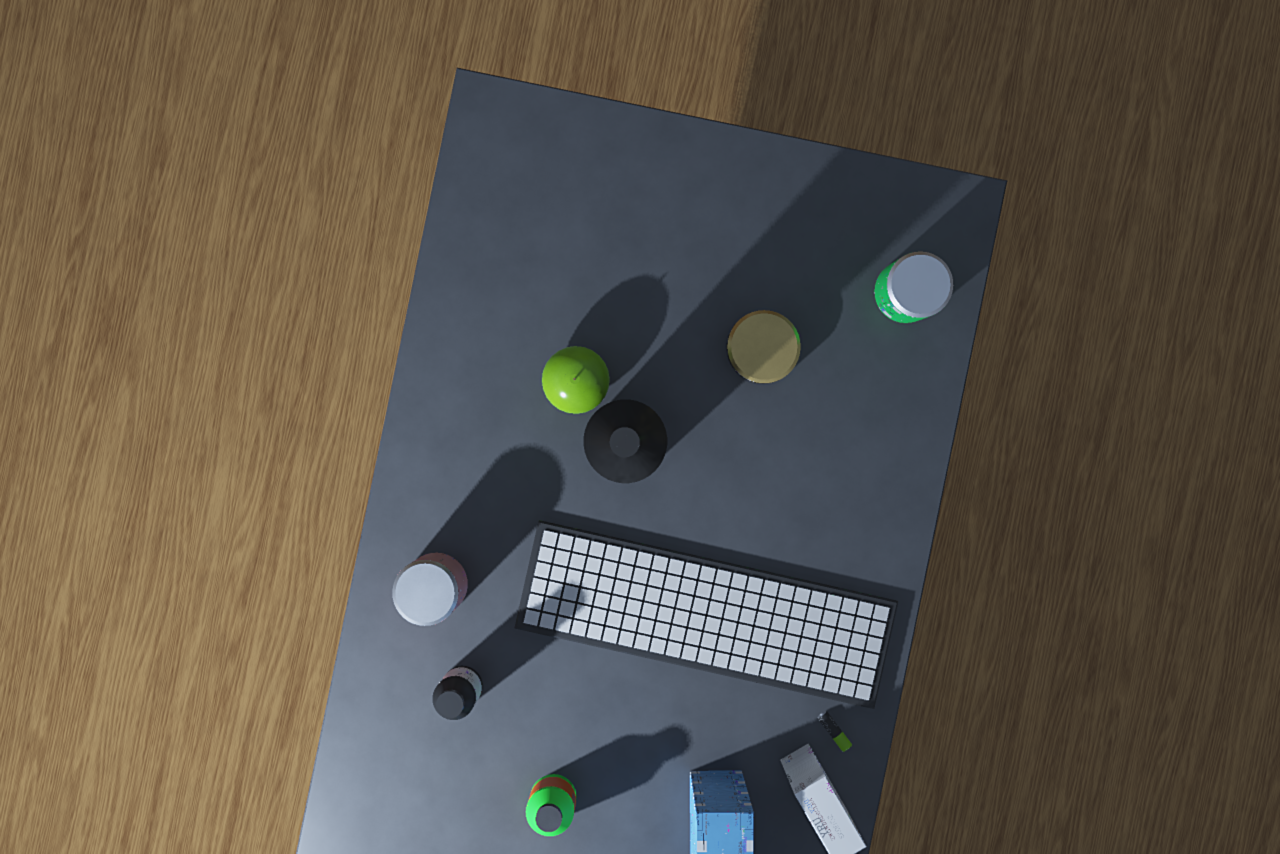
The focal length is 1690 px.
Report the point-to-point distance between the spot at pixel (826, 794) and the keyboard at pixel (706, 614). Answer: Measured point to point, the spot at pixel (826, 794) and the keyboard at pixel (706, 614) are 0.27 metres apart.
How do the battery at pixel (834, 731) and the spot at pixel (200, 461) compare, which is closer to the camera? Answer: Looking at the battery at pixel (834, 731) and the spot at pixel (200, 461), the camera sits closer to the battery at pixel (834, 731).
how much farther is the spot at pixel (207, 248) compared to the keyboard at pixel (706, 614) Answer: The spot at pixel (207, 248) is more remote from the camera than the keyboard at pixel (706, 614) by 0.86 metres.
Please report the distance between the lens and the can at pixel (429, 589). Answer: The camera is separated from the can at pixel (429, 589) by 1.89 metres.
